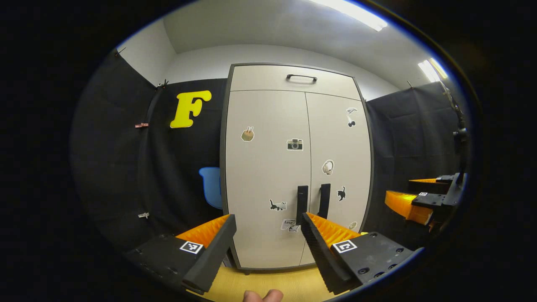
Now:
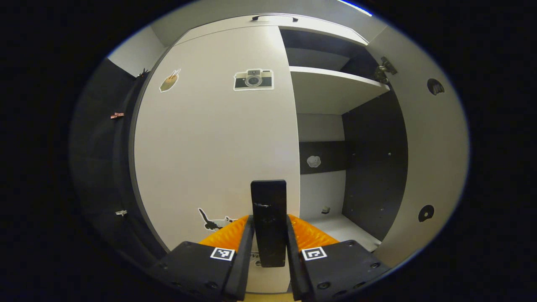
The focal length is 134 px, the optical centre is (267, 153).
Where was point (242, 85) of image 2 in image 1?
[290, 147]
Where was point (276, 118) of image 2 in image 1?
[303, 163]
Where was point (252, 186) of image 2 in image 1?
[298, 187]
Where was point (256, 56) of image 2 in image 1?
[295, 129]
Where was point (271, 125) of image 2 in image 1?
[301, 166]
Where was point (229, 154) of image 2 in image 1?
[286, 176]
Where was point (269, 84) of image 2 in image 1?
[301, 148]
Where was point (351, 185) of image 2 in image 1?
hidden
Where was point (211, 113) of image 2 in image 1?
[278, 160]
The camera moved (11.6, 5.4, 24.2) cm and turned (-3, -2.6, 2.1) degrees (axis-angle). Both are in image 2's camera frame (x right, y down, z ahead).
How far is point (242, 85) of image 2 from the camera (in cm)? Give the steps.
Match in image 1: (290, 147)
Lens distortion: too large to triangulate
Depth ≈ 14.5 cm
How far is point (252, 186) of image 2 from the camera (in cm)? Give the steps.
Match in image 1: (298, 187)
Lens distortion: too large to triangulate
Depth ≈ 10.9 cm
